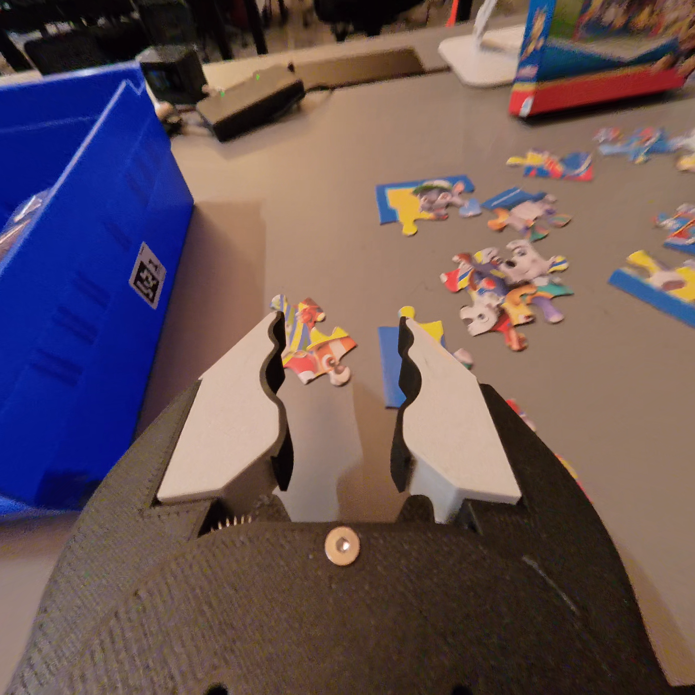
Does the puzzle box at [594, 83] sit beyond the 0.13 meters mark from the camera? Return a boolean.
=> True
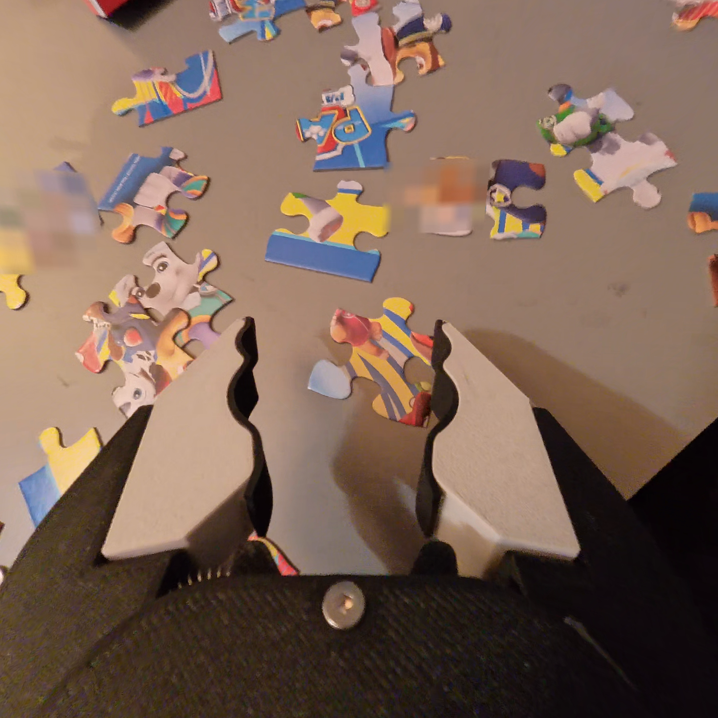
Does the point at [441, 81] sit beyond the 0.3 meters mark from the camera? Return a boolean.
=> False
